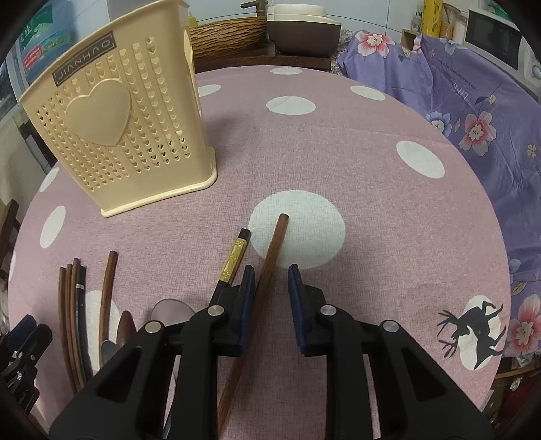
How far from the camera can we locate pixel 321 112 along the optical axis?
25.1 centimetres

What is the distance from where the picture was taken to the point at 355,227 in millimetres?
148

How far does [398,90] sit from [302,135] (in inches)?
21.40

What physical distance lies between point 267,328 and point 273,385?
37mm

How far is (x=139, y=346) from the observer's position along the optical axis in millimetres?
53

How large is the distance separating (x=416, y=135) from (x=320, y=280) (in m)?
0.256

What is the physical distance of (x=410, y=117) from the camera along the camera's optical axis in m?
0.259

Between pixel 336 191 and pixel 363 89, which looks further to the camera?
pixel 363 89

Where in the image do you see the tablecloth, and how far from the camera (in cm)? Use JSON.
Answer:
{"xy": [372, 203], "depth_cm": 16.0}

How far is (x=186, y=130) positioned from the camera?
129 mm

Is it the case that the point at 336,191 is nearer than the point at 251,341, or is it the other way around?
the point at 251,341

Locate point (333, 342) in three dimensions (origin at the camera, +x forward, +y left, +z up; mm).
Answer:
(62, -22, -43)

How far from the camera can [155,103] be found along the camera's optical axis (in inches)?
4.05

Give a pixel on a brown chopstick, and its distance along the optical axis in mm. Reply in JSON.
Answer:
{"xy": [267, 271], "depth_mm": 128}

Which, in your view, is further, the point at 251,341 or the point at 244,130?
the point at 244,130

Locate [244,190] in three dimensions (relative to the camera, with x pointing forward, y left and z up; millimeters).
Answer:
(173, 22, 23)

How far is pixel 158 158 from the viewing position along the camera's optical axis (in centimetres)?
13.9

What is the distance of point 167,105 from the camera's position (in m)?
0.108

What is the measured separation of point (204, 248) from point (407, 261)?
150mm
